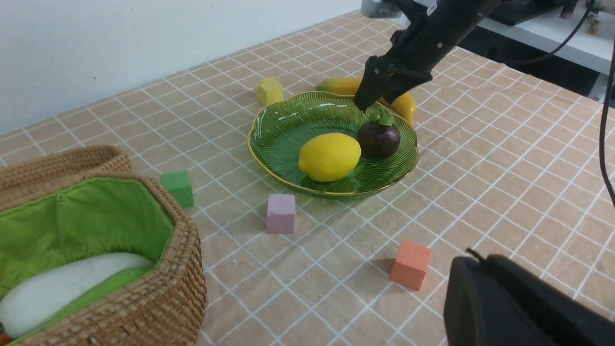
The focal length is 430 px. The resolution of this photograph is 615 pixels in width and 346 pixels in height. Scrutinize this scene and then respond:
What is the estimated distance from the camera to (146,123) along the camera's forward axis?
71.5cm

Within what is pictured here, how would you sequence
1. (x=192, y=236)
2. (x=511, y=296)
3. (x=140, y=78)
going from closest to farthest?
(x=511, y=296) < (x=192, y=236) < (x=140, y=78)

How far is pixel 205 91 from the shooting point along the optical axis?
80.1 centimetres

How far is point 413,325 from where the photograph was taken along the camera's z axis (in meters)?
0.468

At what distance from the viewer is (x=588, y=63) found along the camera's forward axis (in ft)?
3.450

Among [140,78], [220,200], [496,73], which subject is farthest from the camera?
[496,73]

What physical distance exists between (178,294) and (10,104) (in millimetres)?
493

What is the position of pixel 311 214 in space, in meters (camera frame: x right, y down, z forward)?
(0.001, 0.049, 0.583)

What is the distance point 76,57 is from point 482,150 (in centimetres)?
66.9

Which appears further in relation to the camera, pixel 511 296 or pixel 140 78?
pixel 140 78

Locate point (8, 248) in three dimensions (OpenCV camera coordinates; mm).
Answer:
(-277, 64, 399)

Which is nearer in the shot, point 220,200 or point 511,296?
point 511,296

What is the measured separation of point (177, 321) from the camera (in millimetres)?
377

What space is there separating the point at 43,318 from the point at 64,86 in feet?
1.543

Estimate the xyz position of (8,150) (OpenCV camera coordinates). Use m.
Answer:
(-0.445, -0.042, 0.643)

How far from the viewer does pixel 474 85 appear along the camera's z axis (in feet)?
2.920

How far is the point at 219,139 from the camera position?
27.34 inches

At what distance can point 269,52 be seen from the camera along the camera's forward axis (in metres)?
0.941

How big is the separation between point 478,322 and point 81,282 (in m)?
0.377

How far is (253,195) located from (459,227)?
0.283m

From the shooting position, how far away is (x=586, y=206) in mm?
628

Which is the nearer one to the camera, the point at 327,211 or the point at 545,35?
the point at 327,211

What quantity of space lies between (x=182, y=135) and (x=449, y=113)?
477 mm
